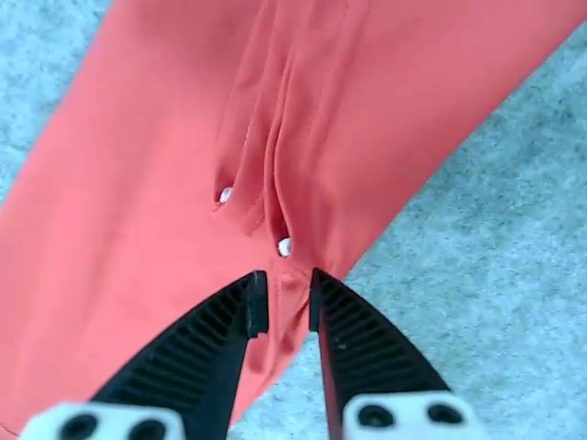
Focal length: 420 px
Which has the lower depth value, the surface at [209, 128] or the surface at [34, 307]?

The surface at [209, 128]

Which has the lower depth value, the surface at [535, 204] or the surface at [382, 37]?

The surface at [382, 37]

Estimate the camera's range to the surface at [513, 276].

Roughly 0.182 metres

